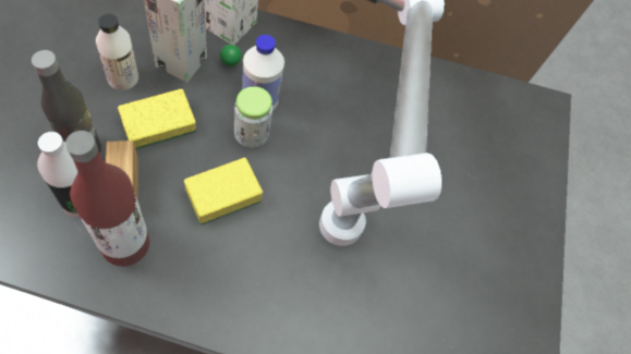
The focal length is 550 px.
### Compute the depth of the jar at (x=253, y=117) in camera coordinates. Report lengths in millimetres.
858 mm

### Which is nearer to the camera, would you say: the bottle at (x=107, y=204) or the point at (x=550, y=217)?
the bottle at (x=107, y=204)

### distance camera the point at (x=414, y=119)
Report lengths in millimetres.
666 mm

